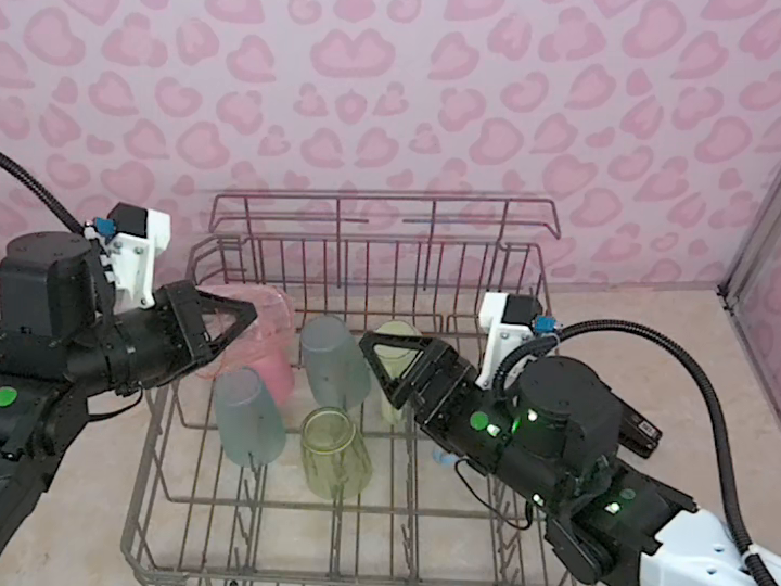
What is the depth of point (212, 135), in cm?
106.2
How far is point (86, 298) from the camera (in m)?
0.573
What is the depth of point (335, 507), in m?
0.965
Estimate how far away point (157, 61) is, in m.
0.985
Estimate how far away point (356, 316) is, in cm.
119.2
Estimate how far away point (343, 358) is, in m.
0.978
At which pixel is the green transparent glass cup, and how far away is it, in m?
(337, 467), 0.995 m
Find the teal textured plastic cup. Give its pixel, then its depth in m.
(337, 372), 1.011 m
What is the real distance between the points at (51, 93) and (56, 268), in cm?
55.9
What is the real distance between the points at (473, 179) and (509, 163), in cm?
5.2
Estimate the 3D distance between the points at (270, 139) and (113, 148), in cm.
21.0
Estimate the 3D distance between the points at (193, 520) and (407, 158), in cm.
54.9
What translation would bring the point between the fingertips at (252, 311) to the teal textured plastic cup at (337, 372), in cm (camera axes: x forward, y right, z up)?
29.3, 8.7, -5.7
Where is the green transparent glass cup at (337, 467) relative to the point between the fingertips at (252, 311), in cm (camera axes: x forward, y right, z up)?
27.6, 8.6, -17.3
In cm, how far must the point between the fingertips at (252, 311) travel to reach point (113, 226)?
14.0
